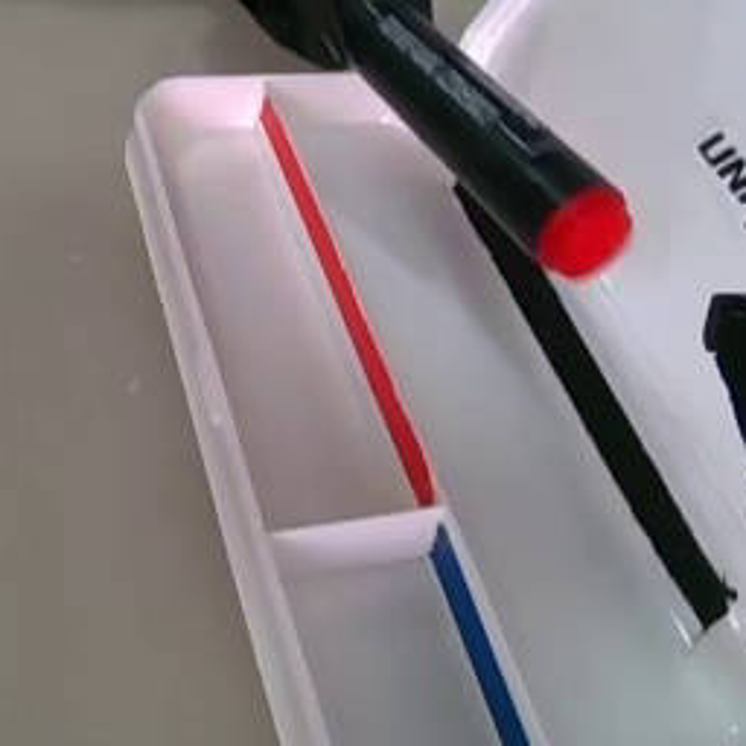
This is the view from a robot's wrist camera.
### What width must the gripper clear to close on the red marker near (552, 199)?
The red marker near (552, 199) has a width of 1.8 centimeters.

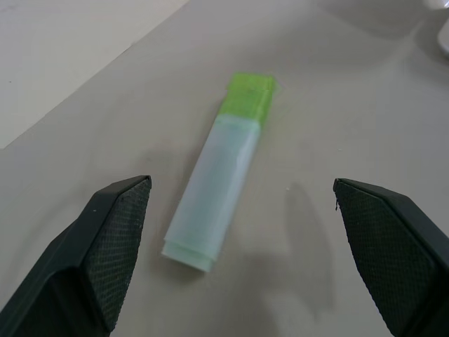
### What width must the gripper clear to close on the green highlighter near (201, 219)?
The green highlighter near (201, 219) has a width of 2.7 centimeters.

